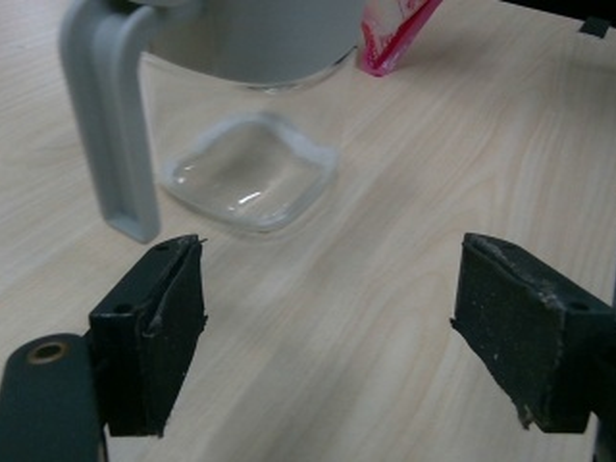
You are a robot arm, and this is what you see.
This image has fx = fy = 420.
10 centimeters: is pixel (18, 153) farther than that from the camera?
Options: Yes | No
Yes

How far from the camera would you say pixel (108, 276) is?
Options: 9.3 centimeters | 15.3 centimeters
15.3 centimeters

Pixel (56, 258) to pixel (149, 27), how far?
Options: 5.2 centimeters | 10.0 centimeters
10.0 centimeters

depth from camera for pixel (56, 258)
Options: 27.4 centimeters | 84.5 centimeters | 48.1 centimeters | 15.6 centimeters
15.6 centimeters

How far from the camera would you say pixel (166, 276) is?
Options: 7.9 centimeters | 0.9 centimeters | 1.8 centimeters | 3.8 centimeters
7.9 centimeters

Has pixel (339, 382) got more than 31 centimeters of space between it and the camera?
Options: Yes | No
No

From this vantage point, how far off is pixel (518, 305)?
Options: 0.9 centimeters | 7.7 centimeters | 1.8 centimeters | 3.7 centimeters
7.7 centimeters

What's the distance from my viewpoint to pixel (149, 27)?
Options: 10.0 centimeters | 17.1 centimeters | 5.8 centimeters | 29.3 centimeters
10.0 centimeters

